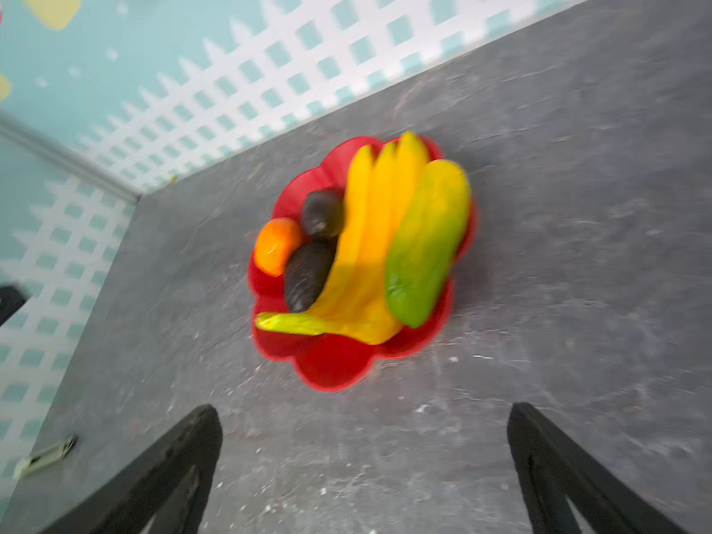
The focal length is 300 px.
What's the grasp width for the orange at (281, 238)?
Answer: 41 mm
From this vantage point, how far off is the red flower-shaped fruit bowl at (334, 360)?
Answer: 263 mm
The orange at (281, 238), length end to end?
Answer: 63 mm
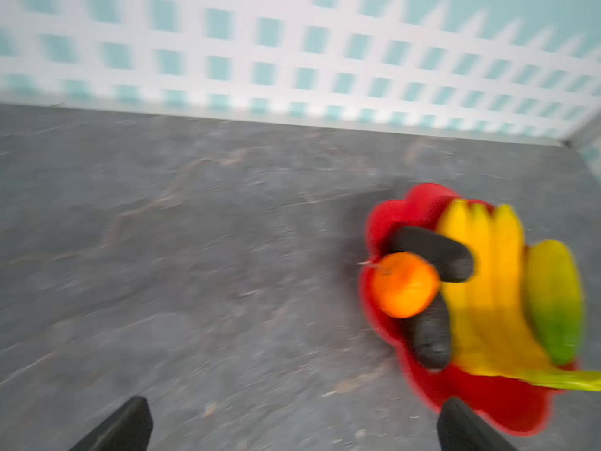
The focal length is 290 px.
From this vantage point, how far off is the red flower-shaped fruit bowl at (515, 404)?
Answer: 276 mm
